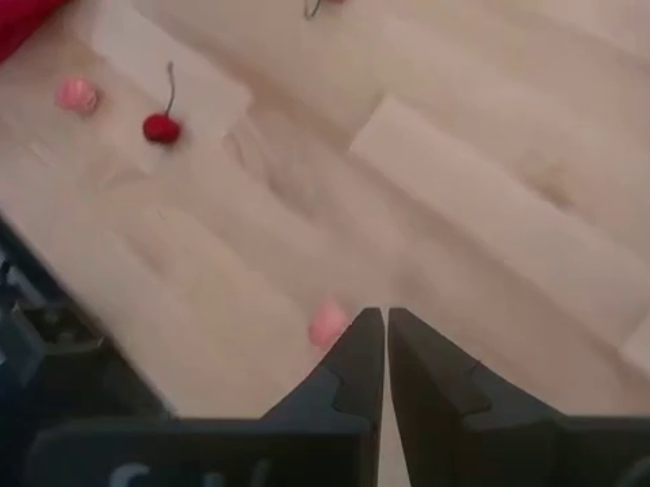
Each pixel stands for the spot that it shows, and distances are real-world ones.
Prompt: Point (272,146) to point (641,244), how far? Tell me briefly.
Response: Approximately 0.223 m.

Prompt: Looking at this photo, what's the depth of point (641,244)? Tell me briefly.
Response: Roughly 0.218 m from the viewpoint.

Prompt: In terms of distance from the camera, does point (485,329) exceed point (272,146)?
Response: No

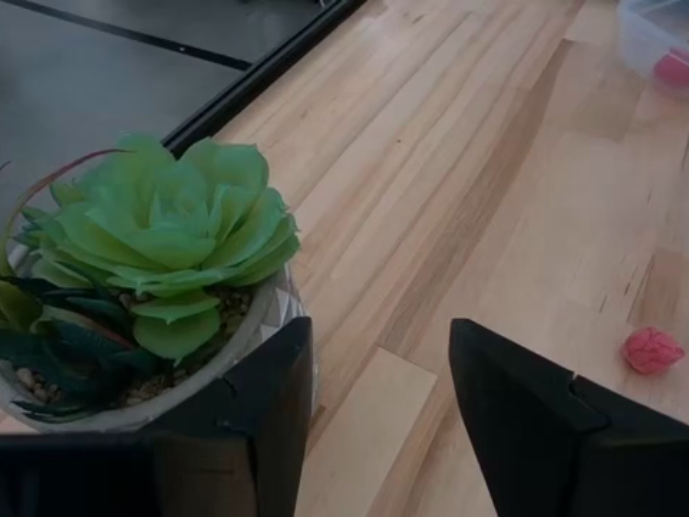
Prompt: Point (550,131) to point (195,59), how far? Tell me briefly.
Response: Approximately 2.348 m.

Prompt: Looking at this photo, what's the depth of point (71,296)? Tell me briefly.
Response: Roughly 0.149 m from the viewpoint.

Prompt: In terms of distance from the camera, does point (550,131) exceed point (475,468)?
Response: Yes

